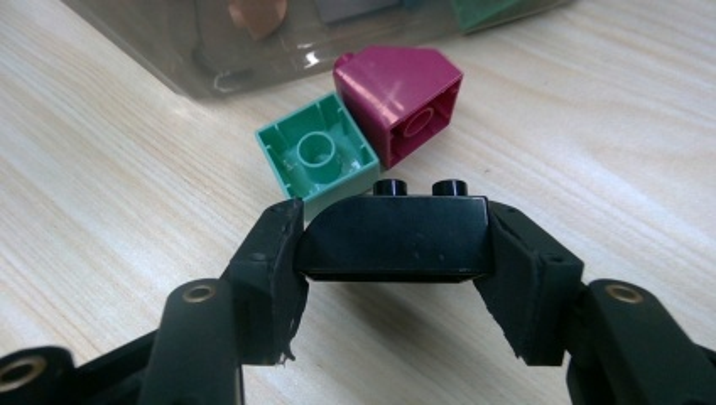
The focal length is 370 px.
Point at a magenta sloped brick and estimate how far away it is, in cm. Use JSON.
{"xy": [404, 97], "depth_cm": 11.5}
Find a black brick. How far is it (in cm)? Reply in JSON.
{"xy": [392, 233], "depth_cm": 8.0}
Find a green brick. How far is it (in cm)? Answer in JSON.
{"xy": [316, 156], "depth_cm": 13.0}
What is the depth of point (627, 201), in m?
0.130
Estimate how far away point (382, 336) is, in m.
0.123
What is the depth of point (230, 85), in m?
0.145
